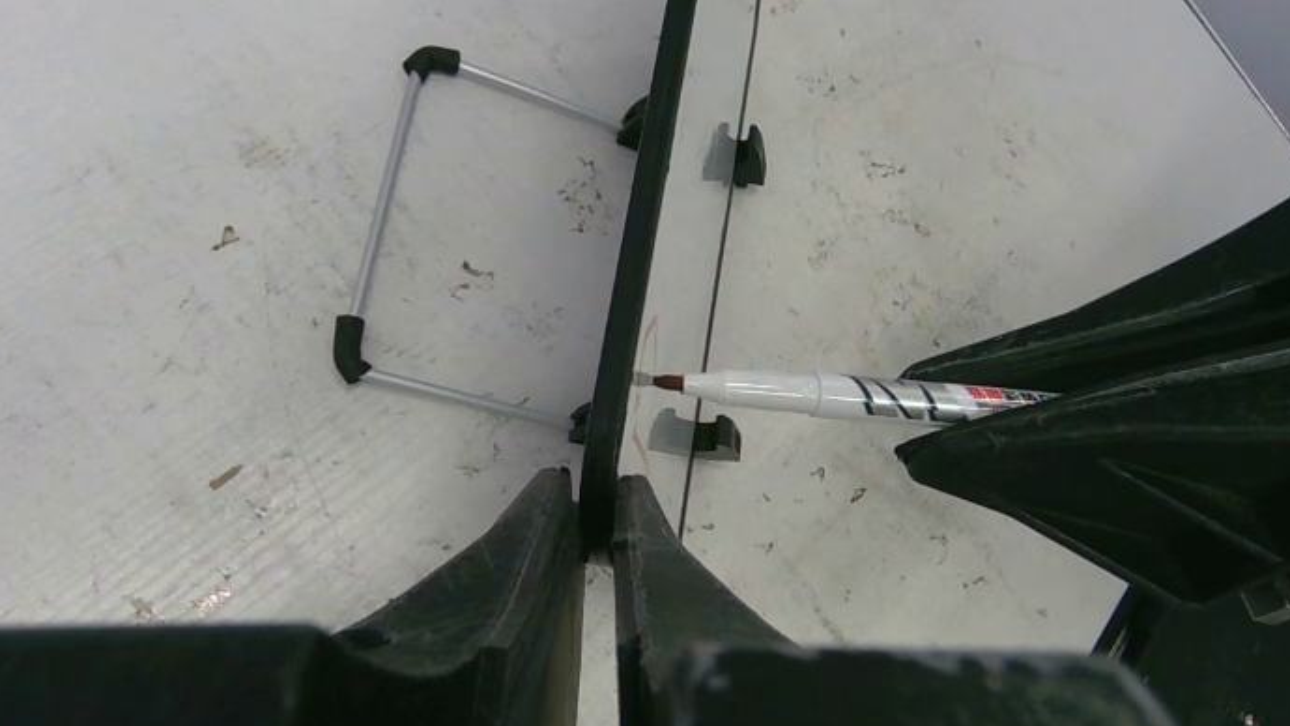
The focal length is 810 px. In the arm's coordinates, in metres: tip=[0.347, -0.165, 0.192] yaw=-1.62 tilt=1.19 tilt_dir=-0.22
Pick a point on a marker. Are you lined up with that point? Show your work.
Marker: pixel (939, 405)
Spot straight below the gripper: (436, 556)
Offset right in the picture ≈ 0.077 m
Offset up in the picture ≈ 0.022 m
Picture right, in the arm's axes = (cos(yaw), sin(yaw)) = (cos(-1.62), sin(-1.62)) = (-0.049, -0.999)
Picture up, in the arm's axes = (-sin(yaw), cos(yaw)) = (0.999, -0.049)
Move = offset right * picture right + offset up * picture up = 0.077 * (-0.049, -0.999) + 0.022 * (0.999, -0.049) = (0.018, -0.078) m
New position = tip + move = (0.347, -0.165) + (0.018, -0.078) = (0.365, -0.243) m
Length of the move = sqrt(0.018^2 + (-0.078)^2) = 0.080 m
Lined up (within 0.02 m)? 0.080 >= 0.02, so no
